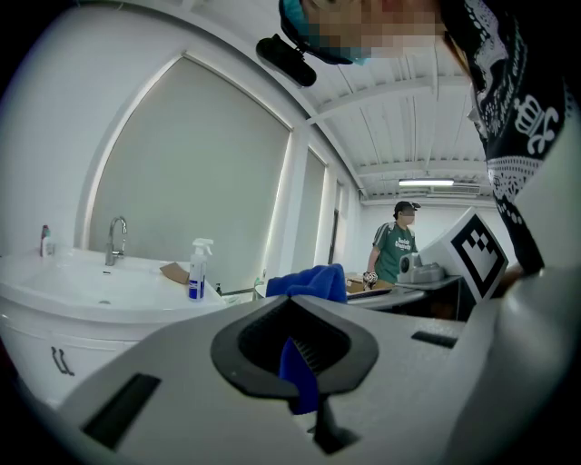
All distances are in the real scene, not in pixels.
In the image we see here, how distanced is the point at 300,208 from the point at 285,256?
784mm

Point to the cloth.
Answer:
(300, 377)

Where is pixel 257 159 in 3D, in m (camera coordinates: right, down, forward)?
(-0.321, -0.734, 1.328)

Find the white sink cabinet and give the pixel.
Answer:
(64, 350)

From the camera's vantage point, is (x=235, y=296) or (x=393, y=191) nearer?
(x=235, y=296)

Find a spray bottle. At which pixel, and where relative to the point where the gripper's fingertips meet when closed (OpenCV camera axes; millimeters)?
(198, 270), offset (-339, 98, 334)

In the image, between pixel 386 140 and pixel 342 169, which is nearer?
pixel 386 140

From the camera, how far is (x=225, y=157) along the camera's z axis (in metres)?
1.062

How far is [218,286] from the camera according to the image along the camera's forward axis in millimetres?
1060

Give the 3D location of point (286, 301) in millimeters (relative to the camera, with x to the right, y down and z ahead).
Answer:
(-1, 55, 97)

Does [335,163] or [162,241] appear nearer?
[162,241]

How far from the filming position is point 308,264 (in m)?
2.230

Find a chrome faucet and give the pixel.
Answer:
[114, 241]

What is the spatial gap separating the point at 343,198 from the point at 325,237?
1167 mm

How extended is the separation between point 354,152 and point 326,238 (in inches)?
70.76

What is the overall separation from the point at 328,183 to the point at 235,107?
1.902 meters

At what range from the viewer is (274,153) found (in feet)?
4.940

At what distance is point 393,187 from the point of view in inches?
117.24

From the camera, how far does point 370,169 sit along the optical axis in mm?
2475

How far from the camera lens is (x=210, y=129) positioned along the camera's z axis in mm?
909

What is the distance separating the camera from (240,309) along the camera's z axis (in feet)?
0.262

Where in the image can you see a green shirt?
[397, 251]
